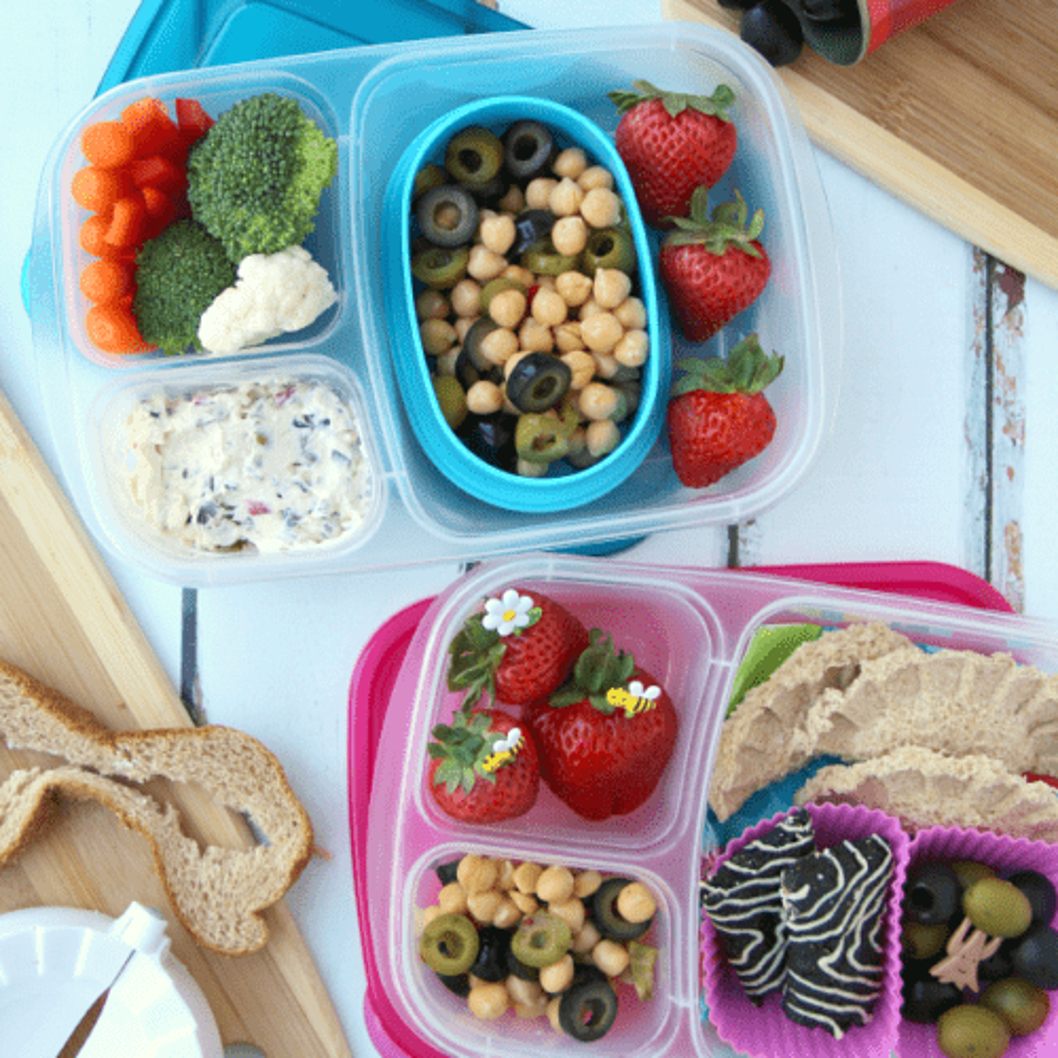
Quick check: the blue plastic bowl at <417, 362> wider than 1.8 inches? True or false?
Answer: True.
Which of these two is the bigger thing: the blue plastic bowl at <417, 362>, the cauliflower floret at <267, 301>?
Answer: The blue plastic bowl.
Guess the length of the plastic divided container at <358, 322>. In inches, please. A rough figure will do.
Answer: ~10 inches.
Tell me how wide the broccoli floret at <261, 176> is. In inches, please. A rough figure will do.
Answer: ~2 inches.
Looking at the red strawberry at <604, 733>, how wide is it, in inches? A rough figure will do.
Answer: ~2 inches.
